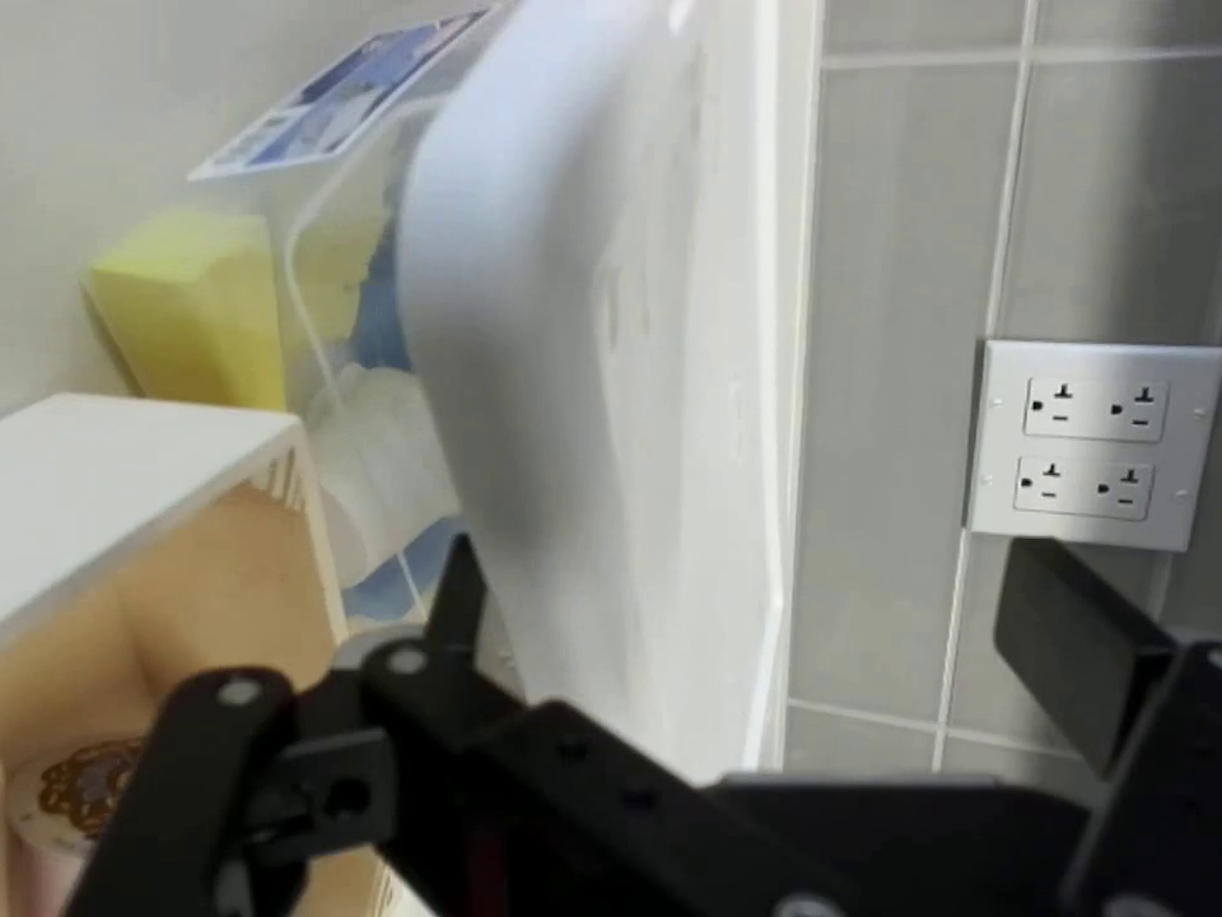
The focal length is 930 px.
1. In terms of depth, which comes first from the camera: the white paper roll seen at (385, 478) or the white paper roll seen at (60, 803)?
The white paper roll seen at (60, 803).
